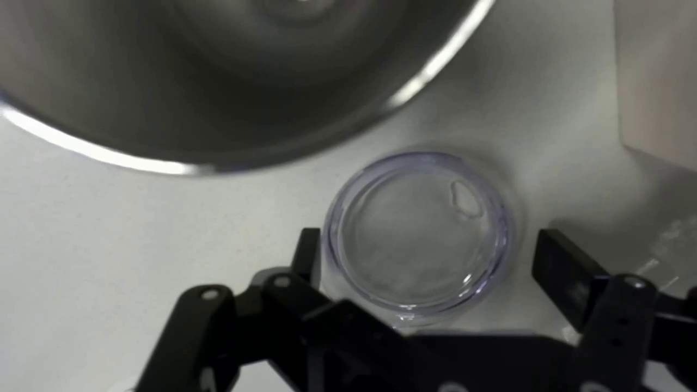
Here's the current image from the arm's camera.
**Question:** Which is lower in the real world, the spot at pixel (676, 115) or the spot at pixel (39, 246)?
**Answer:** The one that's lower is the spot at pixel (39, 246).

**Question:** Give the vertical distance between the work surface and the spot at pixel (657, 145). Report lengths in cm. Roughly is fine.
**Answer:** Relative to the work surface, the height of the spot at pixel (657, 145) is 2 cm.

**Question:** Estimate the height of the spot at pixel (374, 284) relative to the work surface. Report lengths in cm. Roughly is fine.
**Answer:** Measured up from the work surface, the spot at pixel (374, 284) is at 0 cm.

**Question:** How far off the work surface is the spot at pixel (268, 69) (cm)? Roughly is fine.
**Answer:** Measured up from the work surface, the spot at pixel (268, 69) is at 3 cm.

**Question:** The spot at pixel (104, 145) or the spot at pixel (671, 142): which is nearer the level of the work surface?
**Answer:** The one that's lower is the spot at pixel (671, 142).

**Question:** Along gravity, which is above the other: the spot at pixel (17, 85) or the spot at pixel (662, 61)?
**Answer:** The one that's higher is the spot at pixel (17, 85).

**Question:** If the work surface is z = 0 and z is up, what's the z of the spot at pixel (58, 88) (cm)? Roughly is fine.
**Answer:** Relative to the work surface, the height of the spot at pixel (58, 88) is 10 cm.

